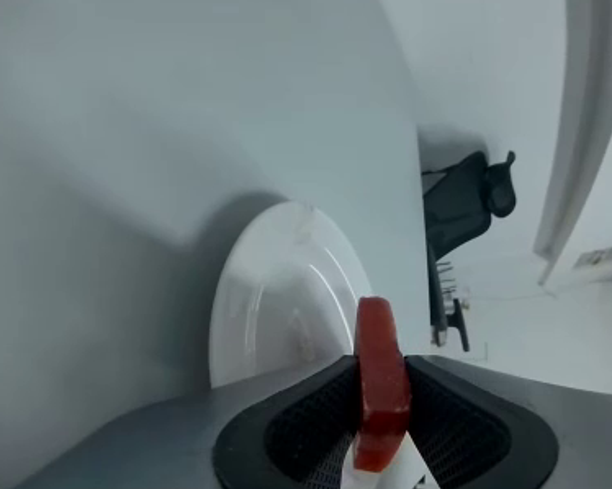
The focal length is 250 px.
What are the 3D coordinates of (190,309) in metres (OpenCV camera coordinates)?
(-0.041, 0.023, 0.087)

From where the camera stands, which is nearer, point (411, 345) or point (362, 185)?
point (362, 185)

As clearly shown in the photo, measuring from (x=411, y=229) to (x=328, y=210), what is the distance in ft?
0.714

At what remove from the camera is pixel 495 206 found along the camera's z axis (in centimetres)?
87.9

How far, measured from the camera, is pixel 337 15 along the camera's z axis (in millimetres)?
239

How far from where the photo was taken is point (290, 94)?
15.1cm

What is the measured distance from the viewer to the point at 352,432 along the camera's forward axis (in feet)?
0.296

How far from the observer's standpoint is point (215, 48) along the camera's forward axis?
10.7 cm

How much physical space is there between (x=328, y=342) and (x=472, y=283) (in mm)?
2484

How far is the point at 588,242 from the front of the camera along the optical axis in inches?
38.10

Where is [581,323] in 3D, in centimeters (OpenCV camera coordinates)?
(254.4, 81.5, 137.5)

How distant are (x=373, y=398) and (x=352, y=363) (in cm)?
1.7

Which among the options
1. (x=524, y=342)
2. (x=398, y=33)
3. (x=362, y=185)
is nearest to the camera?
(x=362, y=185)

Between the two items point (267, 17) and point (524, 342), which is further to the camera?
point (524, 342)

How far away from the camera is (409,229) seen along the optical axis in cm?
33.1

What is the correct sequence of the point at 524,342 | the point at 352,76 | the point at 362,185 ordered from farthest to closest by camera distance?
the point at 524,342 > the point at 352,76 > the point at 362,185

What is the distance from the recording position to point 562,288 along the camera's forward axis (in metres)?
1.622

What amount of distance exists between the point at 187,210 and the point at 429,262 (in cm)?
60.6

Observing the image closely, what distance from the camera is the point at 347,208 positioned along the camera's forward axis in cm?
18.9

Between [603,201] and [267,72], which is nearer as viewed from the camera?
[267,72]

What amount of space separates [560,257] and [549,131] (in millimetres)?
1171

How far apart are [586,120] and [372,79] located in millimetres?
1064

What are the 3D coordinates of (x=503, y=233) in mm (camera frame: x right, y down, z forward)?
(1324, -74, 1334)
